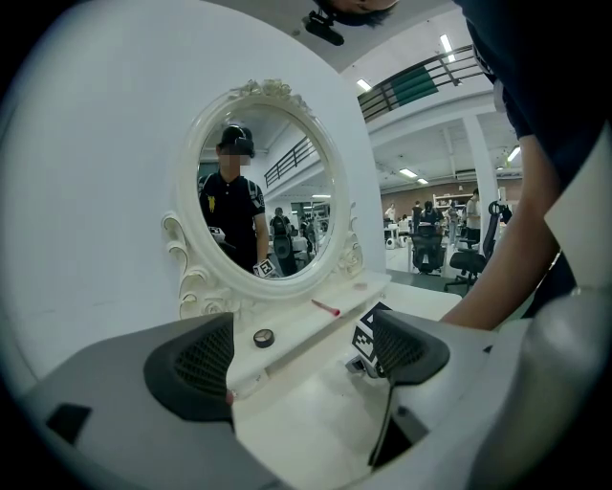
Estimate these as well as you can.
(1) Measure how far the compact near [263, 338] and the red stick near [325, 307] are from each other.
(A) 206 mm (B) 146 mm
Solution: A
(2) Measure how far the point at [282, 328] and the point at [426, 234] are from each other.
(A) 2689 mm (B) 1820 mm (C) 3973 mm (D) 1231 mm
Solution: A
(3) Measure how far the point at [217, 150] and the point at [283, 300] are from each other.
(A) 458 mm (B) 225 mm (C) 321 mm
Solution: A
